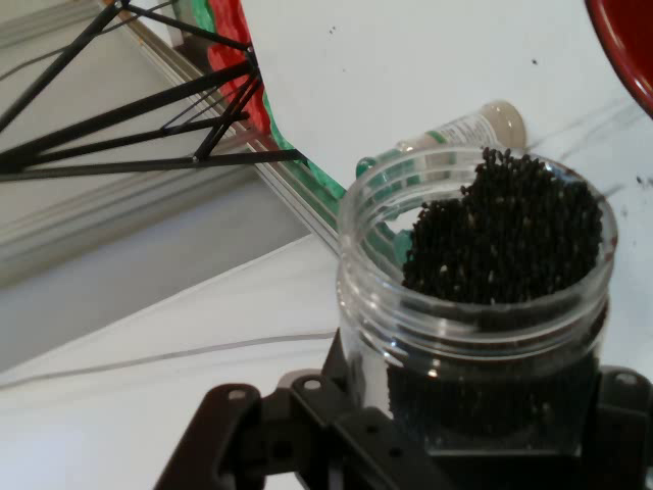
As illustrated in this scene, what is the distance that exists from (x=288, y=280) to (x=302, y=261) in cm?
4.5

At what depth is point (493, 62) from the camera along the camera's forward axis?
385 mm

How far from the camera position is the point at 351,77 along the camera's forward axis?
1.916ft

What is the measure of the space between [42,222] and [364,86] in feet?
2.439

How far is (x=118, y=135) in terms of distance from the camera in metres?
1.402

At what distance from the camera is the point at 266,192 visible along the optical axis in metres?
1.178

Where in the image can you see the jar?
(479,307)

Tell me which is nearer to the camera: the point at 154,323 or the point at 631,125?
the point at 631,125

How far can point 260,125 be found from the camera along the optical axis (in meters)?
1.171

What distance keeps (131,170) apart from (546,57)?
668 millimetres

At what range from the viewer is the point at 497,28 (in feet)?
1.207

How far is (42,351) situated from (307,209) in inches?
17.82

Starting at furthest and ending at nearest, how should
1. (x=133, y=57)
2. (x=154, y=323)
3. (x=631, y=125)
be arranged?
(x=133, y=57), (x=154, y=323), (x=631, y=125)

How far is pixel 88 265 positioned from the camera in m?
1.082

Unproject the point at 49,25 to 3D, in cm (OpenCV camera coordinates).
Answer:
(-100.1, -80.1, 225.3)

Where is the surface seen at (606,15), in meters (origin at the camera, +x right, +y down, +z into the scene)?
(0.099, -0.082, 0.221)

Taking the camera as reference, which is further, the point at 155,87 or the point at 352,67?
the point at 155,87

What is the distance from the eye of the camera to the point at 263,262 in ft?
3.295
